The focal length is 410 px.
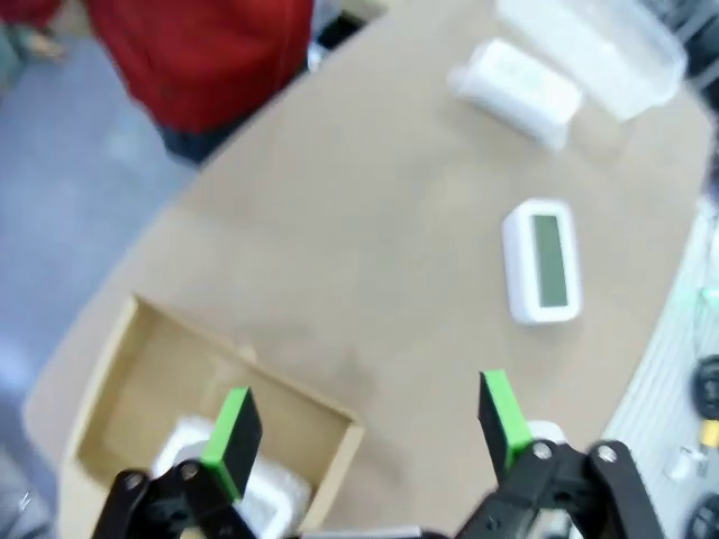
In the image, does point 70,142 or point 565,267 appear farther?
point 70,142

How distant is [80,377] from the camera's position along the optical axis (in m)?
0.388

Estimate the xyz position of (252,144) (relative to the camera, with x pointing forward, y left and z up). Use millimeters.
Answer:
(464, 133, 159)

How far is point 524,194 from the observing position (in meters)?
0.493

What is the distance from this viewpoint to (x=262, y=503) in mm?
327

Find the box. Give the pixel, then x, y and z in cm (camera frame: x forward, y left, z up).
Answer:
(147, 372), at (40.0, 23.7, -10.6)

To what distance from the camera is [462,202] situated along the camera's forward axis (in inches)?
18.91

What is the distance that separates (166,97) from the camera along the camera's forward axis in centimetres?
51.4

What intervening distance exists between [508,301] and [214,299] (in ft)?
1.107

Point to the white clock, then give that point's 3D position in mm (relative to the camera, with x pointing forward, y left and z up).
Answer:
(542, 275), at (426, -200, 1)

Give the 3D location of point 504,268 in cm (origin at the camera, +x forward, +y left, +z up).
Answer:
(47.1, -17.1, 0.9)

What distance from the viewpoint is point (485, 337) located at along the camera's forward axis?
45.2 cm

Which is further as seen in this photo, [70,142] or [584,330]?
[70,142]

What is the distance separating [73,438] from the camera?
29.8cm

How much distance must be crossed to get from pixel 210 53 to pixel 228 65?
3.6 cm

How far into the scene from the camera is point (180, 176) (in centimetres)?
140.8

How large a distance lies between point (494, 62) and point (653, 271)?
37.7cm

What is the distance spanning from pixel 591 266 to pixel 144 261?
0.560 m

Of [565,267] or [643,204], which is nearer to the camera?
[565,267]
